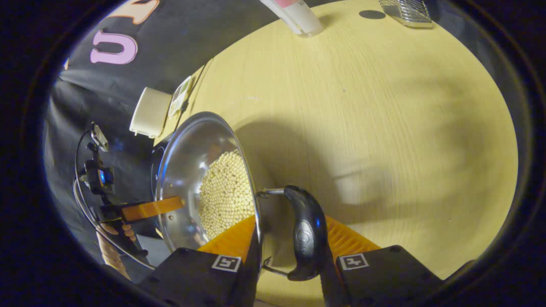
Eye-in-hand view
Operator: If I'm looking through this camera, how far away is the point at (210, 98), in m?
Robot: 0.38 metres
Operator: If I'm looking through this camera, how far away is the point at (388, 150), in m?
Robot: 0.14 metres
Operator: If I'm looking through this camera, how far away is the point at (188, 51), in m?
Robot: 0.38 metres
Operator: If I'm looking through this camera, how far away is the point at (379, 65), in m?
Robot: 0.15 metres
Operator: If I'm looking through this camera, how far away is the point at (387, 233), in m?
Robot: 0.12 metres
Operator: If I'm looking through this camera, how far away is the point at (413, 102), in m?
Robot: 0.12 metres
